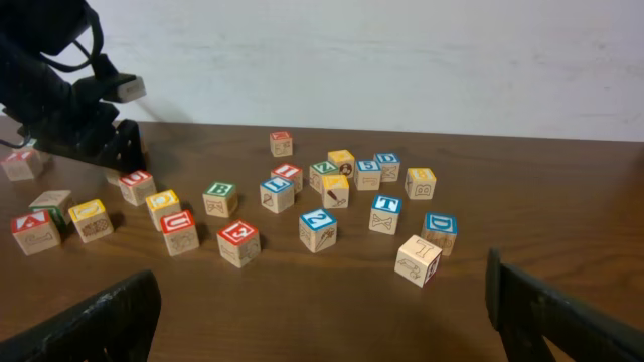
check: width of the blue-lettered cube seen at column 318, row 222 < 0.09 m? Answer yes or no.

yes

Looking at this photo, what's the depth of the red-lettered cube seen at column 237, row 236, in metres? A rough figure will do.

about 0.31 m

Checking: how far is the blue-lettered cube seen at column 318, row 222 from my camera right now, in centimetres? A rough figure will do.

about 33 cm

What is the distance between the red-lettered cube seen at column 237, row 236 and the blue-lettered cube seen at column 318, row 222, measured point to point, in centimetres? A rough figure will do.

about 8 cm

